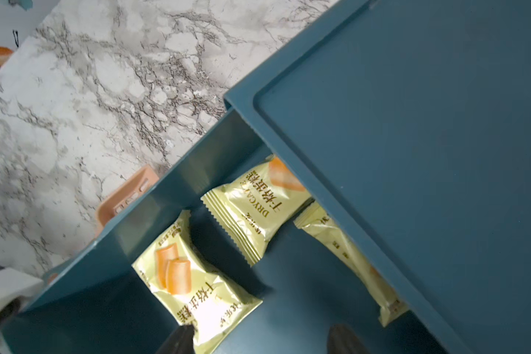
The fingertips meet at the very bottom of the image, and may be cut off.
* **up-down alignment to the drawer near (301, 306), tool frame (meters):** 0.039 down
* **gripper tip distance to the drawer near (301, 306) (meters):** 0.071
